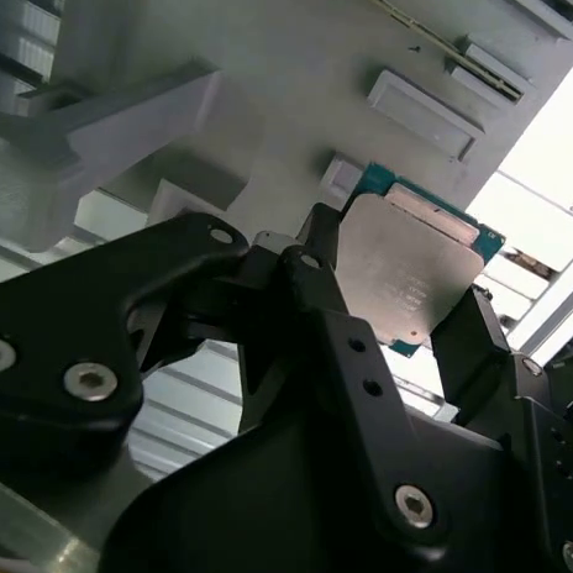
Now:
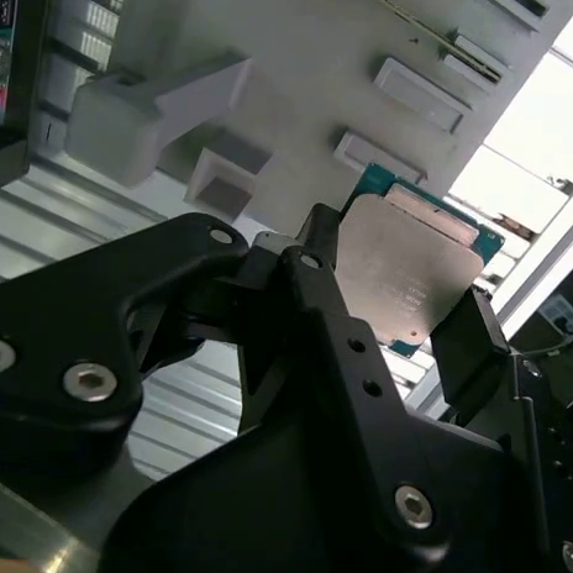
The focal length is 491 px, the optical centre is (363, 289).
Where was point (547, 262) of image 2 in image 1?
[568, 305]
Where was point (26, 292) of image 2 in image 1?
on the gripper
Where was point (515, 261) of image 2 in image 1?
[531, 302]
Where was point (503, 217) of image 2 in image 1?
[517, 253]
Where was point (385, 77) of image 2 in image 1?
[381, 93]
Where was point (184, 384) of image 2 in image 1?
[158, 429]
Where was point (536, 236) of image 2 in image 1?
[556, 275]
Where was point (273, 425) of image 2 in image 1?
on the gripper
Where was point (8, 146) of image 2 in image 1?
out of view
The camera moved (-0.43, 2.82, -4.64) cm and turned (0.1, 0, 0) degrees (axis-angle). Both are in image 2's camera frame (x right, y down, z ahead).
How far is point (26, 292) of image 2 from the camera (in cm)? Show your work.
Same point in image 1: it moves with the camera, so can't triangulate
Depth by eye ≈ 6.9 cm
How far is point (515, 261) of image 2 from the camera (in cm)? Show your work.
Same point in image 1: (531, 302)
Lens distortion: small
With the camera's turn undone = (531, 302) rotated by (-0.1, 0, 0) degrees = (531, 303)
Shift in y = 303 − 261 = 42 px
Pixels from centre = 303 − 289 = 14 px
Depth = (focal length × move down − pixels from centre × move ahead) / shift = (491 × 2.82 − 14 × (-4.64)) / 42 = (1384.62 − (-64.96)) / 42 = 1449.58 / 42 = 34.5 cm
